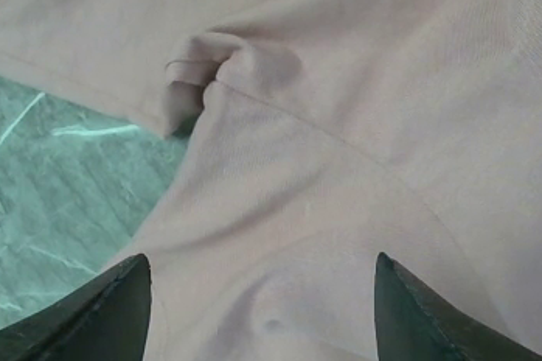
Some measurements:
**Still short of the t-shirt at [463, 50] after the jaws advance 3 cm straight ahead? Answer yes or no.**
yes

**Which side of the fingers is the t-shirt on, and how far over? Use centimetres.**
6.1 cm to the right

